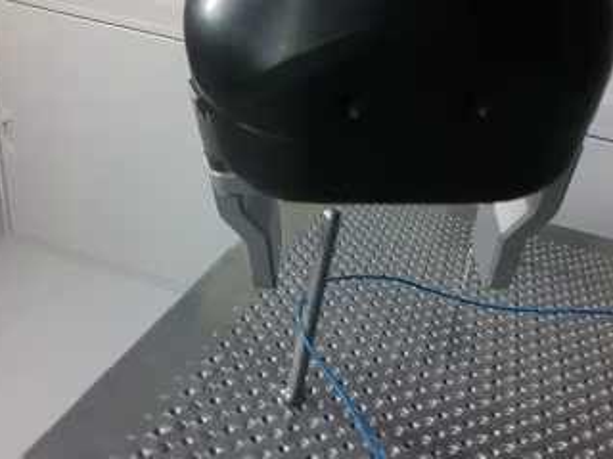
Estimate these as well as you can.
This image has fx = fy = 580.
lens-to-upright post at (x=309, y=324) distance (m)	0.4
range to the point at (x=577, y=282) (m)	0.7
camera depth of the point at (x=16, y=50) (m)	1.5
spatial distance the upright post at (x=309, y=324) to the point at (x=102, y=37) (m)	1.2
